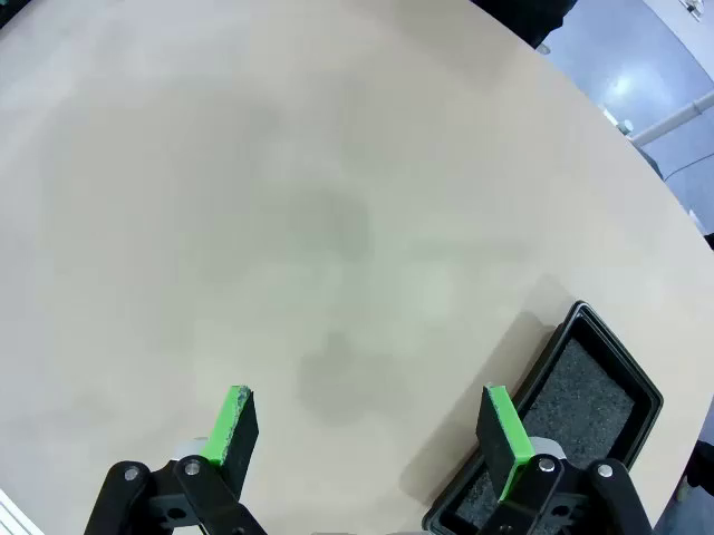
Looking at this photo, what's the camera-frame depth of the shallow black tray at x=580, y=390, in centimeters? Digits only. 26.7
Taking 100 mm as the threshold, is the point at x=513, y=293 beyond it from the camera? Yes
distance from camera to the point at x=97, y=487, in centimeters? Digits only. 20.7
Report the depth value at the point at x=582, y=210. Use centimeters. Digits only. 30.1
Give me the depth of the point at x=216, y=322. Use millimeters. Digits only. 240
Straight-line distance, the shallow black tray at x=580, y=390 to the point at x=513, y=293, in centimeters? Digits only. 9.5
